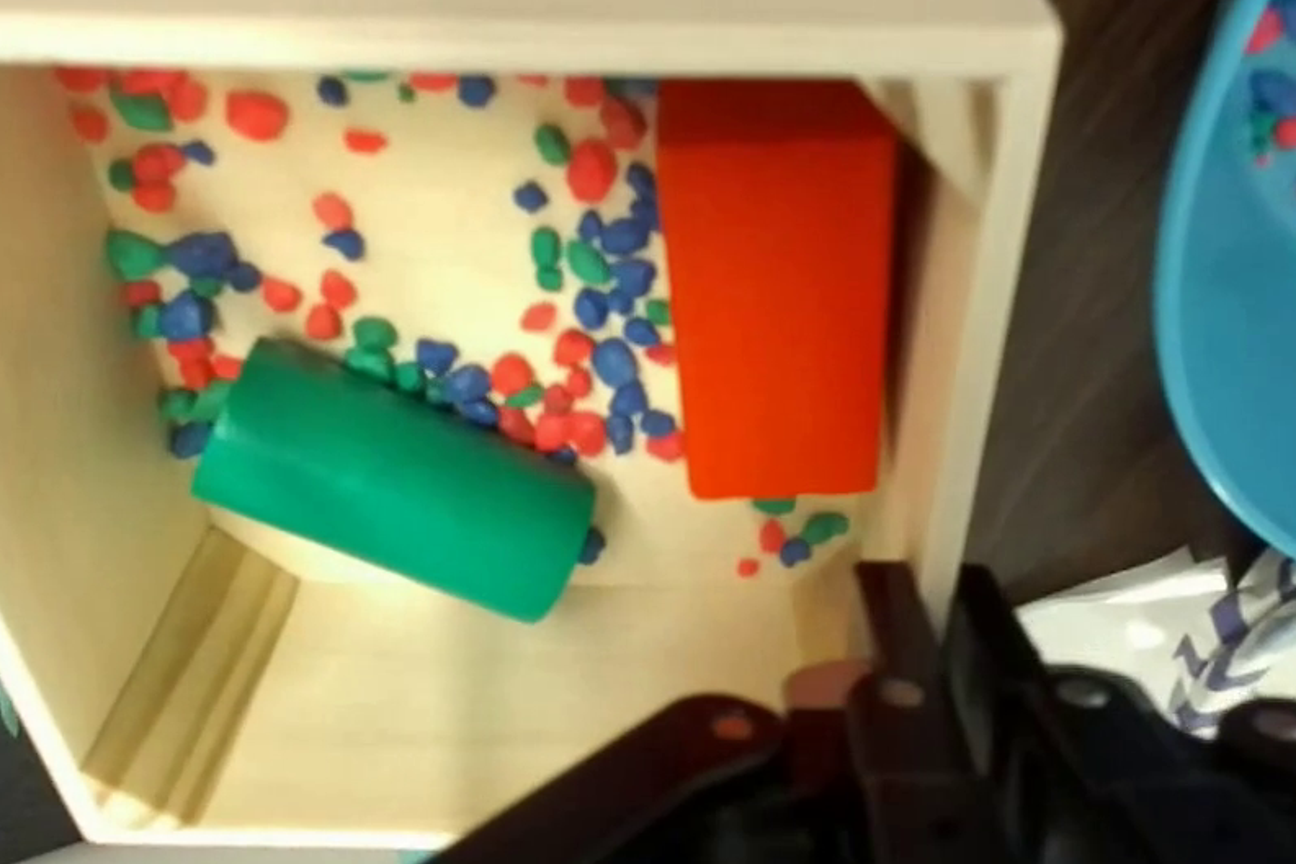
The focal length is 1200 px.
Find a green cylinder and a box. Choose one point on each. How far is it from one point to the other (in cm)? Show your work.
Green cylinder: at (339, 461), depth: about 19.7 cm
Box: at (273, 703), depth: about 21.1 cm
Gap in the image plane: about 4.5 cm
Depth gap = 21.1 - 19.7 = 1.4 cm
Distance = sqrt(gap in the image plane^2 + depth gap^2) = sqrt(4.5^2 + 1.4^2) = 4.7 cm
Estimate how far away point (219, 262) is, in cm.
19.0
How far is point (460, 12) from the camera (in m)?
0.111
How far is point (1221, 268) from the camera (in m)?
0.208
